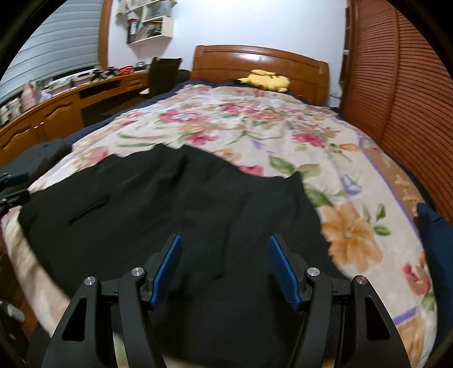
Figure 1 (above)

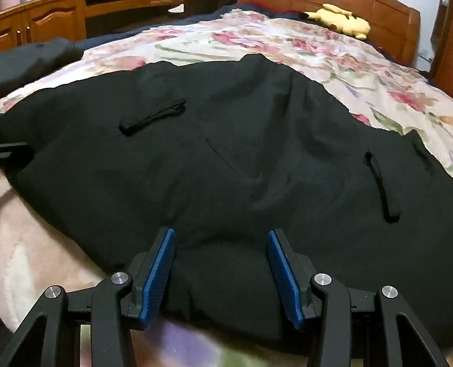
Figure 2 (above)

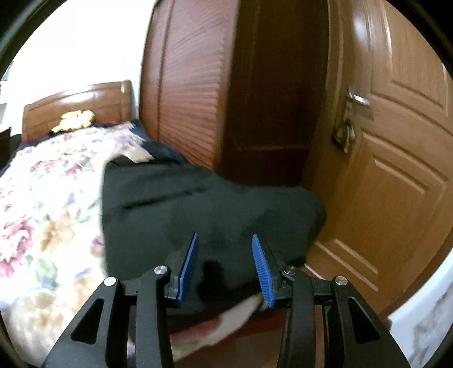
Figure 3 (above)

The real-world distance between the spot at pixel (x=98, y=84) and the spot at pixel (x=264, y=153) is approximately 184cm.
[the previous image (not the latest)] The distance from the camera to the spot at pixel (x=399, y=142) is 22cm.
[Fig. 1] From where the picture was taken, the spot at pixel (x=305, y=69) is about 130cm away.
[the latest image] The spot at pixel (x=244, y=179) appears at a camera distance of 59cm.
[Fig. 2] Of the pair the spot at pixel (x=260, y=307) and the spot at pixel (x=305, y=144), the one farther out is the spot at pixel (x=305, y=144).
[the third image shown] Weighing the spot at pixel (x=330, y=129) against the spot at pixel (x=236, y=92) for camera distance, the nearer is the spot at pixel (x=236, y=92).
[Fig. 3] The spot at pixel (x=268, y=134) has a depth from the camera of 55cm.
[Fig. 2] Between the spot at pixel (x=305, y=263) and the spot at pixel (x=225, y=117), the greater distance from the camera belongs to the spot at pixel (x=225, y=117).
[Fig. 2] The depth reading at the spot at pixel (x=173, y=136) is 17cm.
